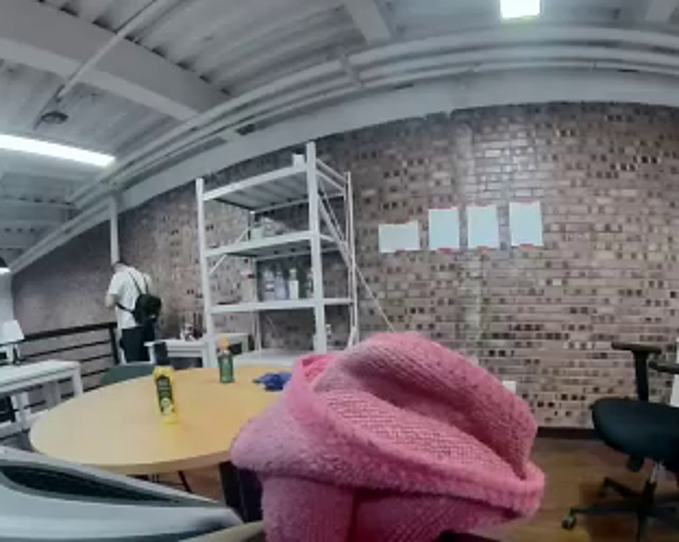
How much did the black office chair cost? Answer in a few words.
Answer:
Can't tell from the photo.
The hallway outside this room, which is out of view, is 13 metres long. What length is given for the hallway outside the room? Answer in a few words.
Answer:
13 metres
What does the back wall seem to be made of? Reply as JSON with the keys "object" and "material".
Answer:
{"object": "back wall", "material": "brick"}
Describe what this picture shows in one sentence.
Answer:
A bunched-up pink cloth is in front of a round wooden table in a room with a brick wall, white metal shelves, a black office chair and a person standing in the background.
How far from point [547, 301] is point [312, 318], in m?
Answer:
1.81 meters.
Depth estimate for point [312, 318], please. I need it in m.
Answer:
2.75 meters.
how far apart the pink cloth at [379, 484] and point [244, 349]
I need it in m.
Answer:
3.12 meters.
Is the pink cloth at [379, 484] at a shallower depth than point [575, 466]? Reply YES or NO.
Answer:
YES.
